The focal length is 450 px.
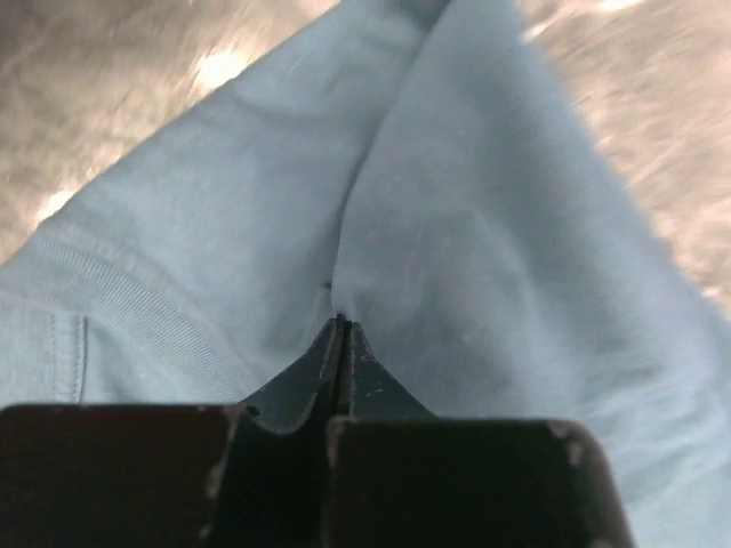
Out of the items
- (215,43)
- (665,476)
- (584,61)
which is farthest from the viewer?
(665,476)

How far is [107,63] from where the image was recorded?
0.130m

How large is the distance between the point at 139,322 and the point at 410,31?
0.133 metres

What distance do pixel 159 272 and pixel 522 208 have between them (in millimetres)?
130

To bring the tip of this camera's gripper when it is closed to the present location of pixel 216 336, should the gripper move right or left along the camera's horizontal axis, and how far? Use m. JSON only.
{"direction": "left", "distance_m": 0.048}

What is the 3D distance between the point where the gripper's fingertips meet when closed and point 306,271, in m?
0.027

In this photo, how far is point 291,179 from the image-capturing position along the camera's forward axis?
5.88 inches

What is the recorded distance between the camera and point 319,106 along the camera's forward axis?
5.65 inches

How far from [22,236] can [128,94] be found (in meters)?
0.057

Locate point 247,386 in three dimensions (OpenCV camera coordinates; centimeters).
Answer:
(-4.4, 4.2, 17.0)

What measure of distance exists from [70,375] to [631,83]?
8.85 inches

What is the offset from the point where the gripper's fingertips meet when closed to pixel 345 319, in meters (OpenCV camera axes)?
(-0.001, -0.002, 0.017)

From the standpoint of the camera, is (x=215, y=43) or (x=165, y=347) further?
(x=165, y=347)

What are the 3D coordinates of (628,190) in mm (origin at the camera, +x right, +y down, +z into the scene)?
(102, -34, 171)

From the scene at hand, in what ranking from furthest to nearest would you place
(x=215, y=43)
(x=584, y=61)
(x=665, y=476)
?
(x=665, y=476), (x=584, y=61), (x=215, y=43)

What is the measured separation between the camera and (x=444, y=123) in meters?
0.153

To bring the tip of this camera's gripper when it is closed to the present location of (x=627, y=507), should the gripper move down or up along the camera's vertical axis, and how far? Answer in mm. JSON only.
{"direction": "down", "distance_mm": 96}

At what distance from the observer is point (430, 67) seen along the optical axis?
14.6 cm

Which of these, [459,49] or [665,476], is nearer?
[459,49]

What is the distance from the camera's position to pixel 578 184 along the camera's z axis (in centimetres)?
16.1

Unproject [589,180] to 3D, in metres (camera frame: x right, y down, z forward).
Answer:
(0.083, -0.035, 0.162)

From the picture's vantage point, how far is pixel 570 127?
6.10 inches

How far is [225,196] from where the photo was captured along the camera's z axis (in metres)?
0.147

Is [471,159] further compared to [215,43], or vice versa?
[471,159]

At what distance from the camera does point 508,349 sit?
178 mm

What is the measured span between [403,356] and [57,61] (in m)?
0.147

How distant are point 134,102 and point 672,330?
219 mm
